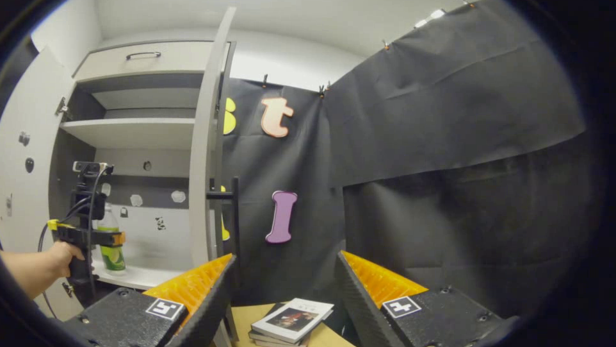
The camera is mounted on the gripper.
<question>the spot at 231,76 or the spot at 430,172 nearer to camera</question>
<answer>Between the spot at 231,76 and the spot at 430,172, the lens is nearest to the spot at 430,172.</answer>
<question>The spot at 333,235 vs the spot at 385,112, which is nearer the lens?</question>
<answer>Out of the spot at 333,235 and the spot at 385,112, closest to the camera is the spot at 385,112.</answer>
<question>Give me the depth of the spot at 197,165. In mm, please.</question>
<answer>The spot at 197,165 lies at roughly 170 mm from the camera.</answer>
